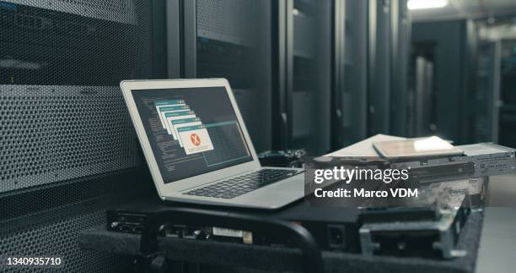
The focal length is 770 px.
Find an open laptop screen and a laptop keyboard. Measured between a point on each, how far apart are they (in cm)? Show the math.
Open laptop screen: at (191, 130), depth: about 147.2 cm
Laptop keyboard: at (243, 183), depth: about 142.1 cm
Gap across the image: about 13.9 cm
Depth gap = 147.2 - 142.1 = 5.1 cm
Straight-line distance = sqrt(gap across the image^2 + depth gap^2) = sqrt(13.9^2 + 5.1^2) = 14.8 cm
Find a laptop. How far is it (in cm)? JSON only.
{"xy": [204, 146], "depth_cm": 148.9}
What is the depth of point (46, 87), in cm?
133.8
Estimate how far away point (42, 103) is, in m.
1.334
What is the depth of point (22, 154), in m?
1.303
